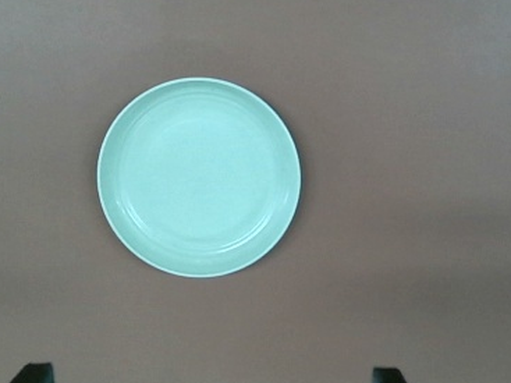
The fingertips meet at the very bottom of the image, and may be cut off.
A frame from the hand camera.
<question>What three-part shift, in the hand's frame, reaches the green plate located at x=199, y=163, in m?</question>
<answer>0.040 meters to the left, 0.035 meters up and 0.390 meters forward.</answer>
